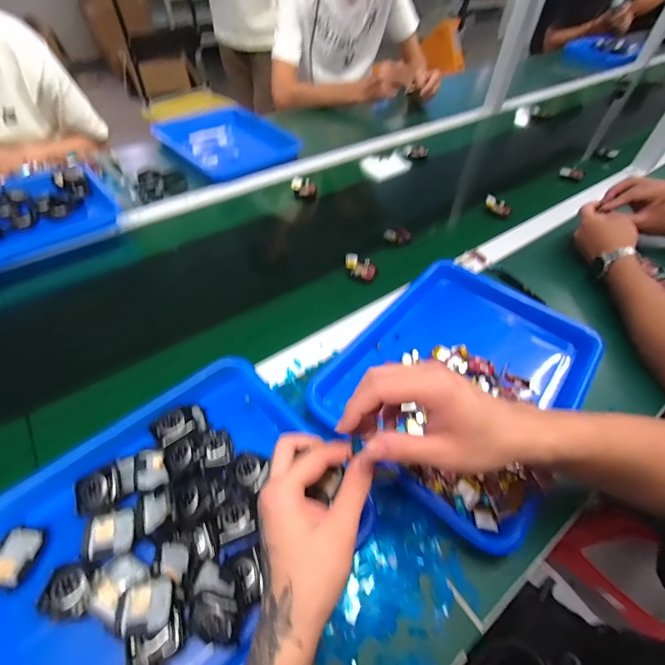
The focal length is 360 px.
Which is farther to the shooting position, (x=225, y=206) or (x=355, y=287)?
(x=225, y=206)

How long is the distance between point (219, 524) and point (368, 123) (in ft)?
3.48

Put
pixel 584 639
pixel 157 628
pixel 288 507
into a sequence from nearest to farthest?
pixel 288 507 < pixel 157 628 < pixel 584 639

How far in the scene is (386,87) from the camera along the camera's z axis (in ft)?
3.06

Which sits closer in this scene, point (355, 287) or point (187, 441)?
point (187, 441)

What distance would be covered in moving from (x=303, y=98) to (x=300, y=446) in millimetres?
1000

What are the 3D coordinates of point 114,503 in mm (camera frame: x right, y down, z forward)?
(-203, 160, 335)

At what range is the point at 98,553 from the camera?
0.32 meters

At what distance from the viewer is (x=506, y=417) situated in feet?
0.82

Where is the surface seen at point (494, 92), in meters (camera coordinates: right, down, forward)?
(0.449, -0.664, 0.994)

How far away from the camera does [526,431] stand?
0.25 meters

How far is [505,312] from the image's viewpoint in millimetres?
522

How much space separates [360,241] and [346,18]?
75.8 centimetres

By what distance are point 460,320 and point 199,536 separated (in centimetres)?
44.1

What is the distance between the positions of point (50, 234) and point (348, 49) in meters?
0.98

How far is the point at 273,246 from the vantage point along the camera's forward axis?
173.4 centimetres

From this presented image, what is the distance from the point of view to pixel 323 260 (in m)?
1.74

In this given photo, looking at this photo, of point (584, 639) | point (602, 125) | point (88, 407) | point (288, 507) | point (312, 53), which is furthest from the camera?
point (602, 125)

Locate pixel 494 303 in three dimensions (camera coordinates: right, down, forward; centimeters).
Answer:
(23.8, -4.2, 52.6)

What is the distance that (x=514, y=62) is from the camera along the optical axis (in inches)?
36.41

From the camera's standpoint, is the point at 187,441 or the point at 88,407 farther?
the point at 88,407

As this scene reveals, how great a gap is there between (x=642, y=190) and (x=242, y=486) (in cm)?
74.1

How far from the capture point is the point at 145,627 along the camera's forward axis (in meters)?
0.28
